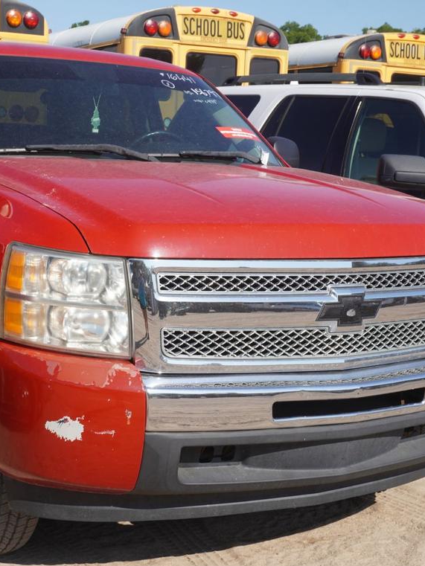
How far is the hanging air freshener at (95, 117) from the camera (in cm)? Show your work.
Opposite edges: (95, 96), (95, 133)
Actual span ~ 16.3 cm
Apparent span = 133 - 96 = 37 px
Focal length ~ 990 px
Distance = focal length * actual span / apparent span = 990 * 16.3 / 37 = 436.1 cm
